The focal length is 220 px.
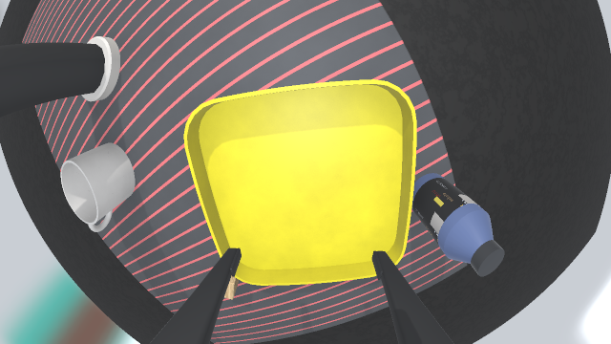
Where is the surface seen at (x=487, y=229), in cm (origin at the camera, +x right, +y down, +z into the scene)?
(15.7, 5.0, 14.5)

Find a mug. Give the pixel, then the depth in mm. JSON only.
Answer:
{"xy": [103, 180], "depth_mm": 191}

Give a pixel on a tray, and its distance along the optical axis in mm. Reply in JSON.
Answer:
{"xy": [306, 178], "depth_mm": 245}

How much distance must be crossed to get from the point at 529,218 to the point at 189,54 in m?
2.633

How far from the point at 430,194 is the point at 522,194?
202.9cm

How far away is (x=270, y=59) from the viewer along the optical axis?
0.668ft

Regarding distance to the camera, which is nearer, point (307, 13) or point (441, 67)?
point (307, 13)

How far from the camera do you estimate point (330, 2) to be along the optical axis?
18.1cm

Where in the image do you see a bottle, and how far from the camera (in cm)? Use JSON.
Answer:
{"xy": [456, 224], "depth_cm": 16.1}

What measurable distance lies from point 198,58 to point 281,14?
0.324ft

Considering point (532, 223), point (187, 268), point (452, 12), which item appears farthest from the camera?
point (532, 223)

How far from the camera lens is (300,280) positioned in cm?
27.1

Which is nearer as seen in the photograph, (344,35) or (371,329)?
(344,35)

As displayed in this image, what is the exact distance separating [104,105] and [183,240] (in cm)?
22.9

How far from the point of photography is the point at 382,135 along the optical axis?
8.91 inches

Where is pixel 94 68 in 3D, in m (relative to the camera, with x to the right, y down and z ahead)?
(-0.251, -0.123, 0.162)

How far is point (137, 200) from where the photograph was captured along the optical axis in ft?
0.867

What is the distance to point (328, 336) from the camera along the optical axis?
1.857 meters

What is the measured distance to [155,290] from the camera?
0.341m

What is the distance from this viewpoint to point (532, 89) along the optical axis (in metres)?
0.972
